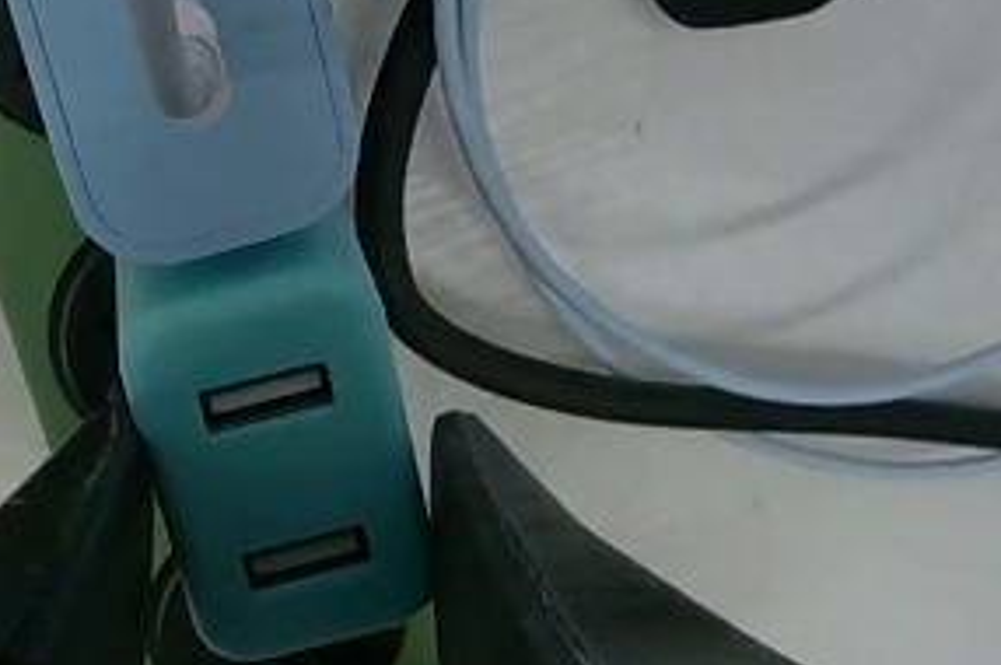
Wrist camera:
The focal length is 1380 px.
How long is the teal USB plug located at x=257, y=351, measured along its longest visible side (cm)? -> Roughly 4 centimetres.
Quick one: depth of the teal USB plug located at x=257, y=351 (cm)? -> Roughly 13 centimetres.
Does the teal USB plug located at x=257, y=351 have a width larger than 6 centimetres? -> No.
